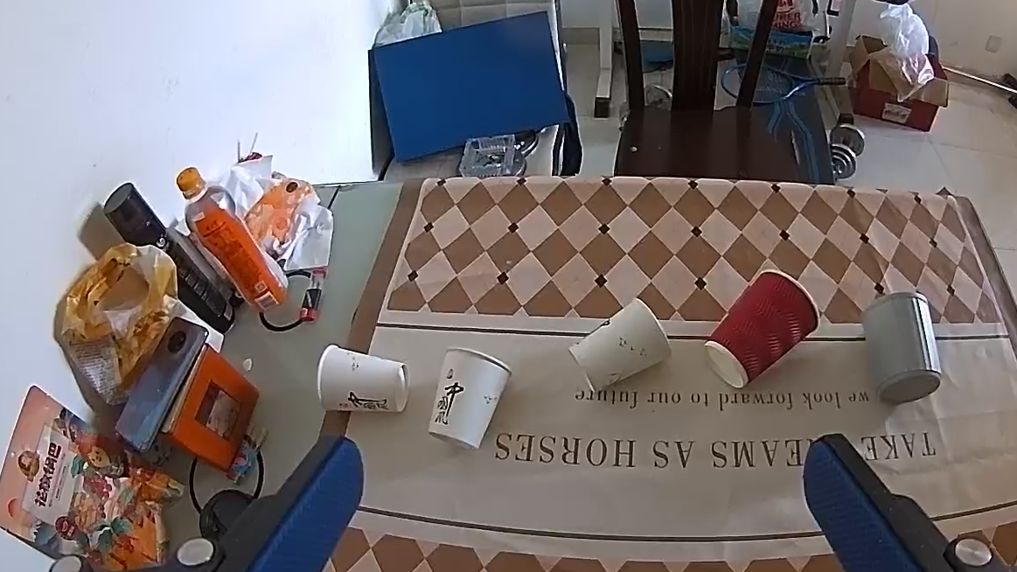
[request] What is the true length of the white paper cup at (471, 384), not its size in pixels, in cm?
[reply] around 9.4 cm
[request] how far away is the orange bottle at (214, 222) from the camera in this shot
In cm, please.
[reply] around 53.4 cm
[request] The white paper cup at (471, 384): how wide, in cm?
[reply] around 6.4 cm
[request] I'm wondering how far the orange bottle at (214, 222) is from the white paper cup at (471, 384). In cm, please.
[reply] around 37.1 cm
